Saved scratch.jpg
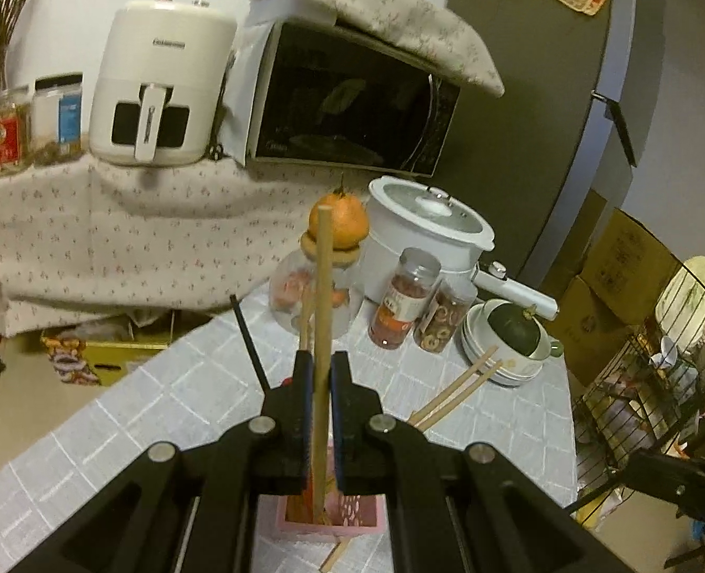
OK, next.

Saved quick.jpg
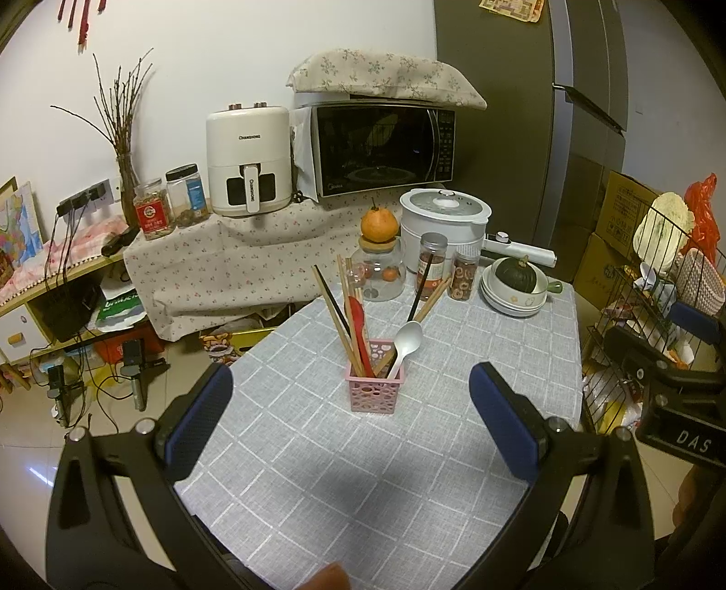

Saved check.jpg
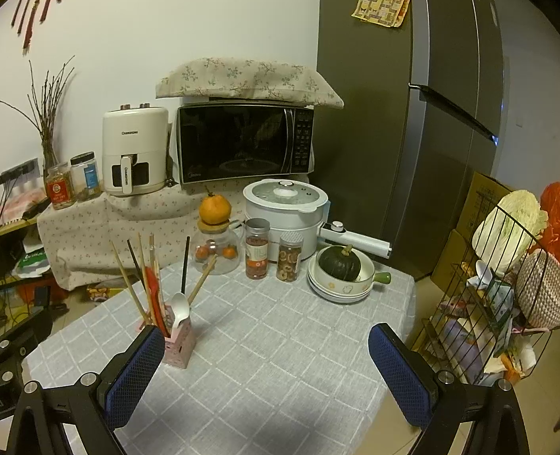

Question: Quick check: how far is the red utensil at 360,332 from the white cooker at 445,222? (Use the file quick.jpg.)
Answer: ~334 millimeters

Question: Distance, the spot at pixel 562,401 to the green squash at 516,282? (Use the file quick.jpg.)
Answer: ~267 millimeters

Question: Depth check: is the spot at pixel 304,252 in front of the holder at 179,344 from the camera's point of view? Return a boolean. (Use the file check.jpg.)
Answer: False

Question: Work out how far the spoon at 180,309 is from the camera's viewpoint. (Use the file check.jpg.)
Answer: ~330 millimeters

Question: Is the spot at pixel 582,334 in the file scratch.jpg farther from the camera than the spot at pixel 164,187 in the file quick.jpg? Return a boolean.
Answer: True

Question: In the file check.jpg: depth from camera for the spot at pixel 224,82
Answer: ~593 millimeters

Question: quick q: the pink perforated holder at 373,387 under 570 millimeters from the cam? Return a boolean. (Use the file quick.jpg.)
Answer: True

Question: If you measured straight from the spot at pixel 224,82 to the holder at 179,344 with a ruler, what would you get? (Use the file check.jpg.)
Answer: ~654 millimeters

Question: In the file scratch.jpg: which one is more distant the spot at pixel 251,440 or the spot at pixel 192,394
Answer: The spot at pixel 192,394

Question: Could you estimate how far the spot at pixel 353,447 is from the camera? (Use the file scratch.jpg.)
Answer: ~74 millimeters

